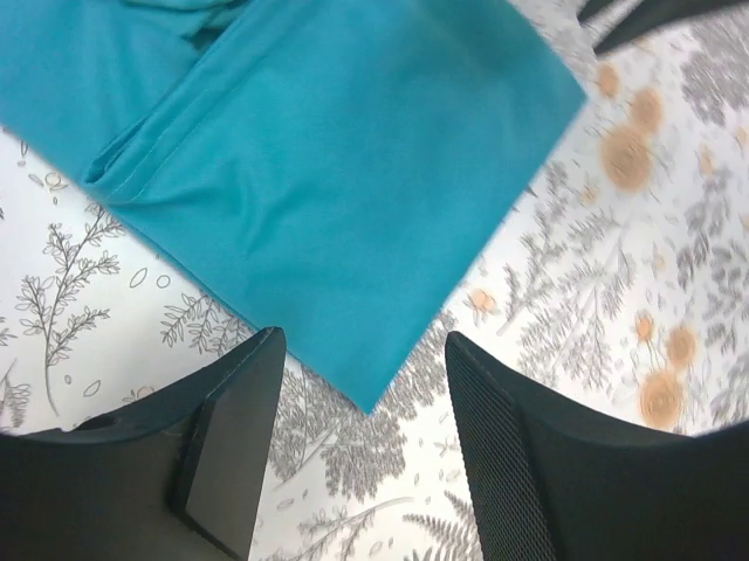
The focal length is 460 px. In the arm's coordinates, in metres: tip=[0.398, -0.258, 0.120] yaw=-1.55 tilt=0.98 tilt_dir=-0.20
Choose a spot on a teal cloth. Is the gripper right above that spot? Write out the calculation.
Teal cloth: pixel (323, 164)
Going straight down, the gripper lands at: (307, 330)
Error right in the image ≈ 0.007 m
Error up in the image ≈ 0.088 m
Image right, in the arm's axes = (cos(yaw), sin(yaw)) = (cos(-1.55), sin(-1.55)) = (0.021, -1.000)
Image up, in the arm's axes = (-sin(yaw), cos(yaw)) = (1.000, 0.021)
Move = error right × image right + error up × image up = 0.007 × (0.021, -1.000) + 0.088 × (1.000, 0.021) = (0.088, -0.005) m
Target = tip + move = (0.398, -0.258) + (0.088, -0.005) = (0.486, -0.263) m
Length of the move = √(0.088² + (-0.005)²) = 0.088 m
Lined up (within 0.02 m)? 0.088 ≥ 0.02, so no
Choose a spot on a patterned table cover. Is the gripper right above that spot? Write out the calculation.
Patterned table cover: pixel (604, 291)
Going straight down, the gripper lands at: (307, 330)
Error right in the image ≈ 0.204 m
Error up in the image ≈ 0.025 m
Image right, in the arm's axes = (cos(yaw), sin(yaw)) = (cos(-1.55), sin(-1.55)) = (0.021, -1.000)
Image up, in the arm's axes = (-sin(yaw), cos(yaw)) = (1.000, 0.021)
Move = error right × image right + error up × image up = 0.204 × (0.021, -1.000) + 0.025 × (1.000, 0.021) = (0.029, -0.203) m
Target = tip + move = (0.398, -0.258) + (0.029, -0.203) = (0.427, -0.461) m
Length of the move = √(0.029² + (-0.203)²) = 0.205 m
Lined up (within 0.02 m)? 0.205 ≥ 0.02, so no
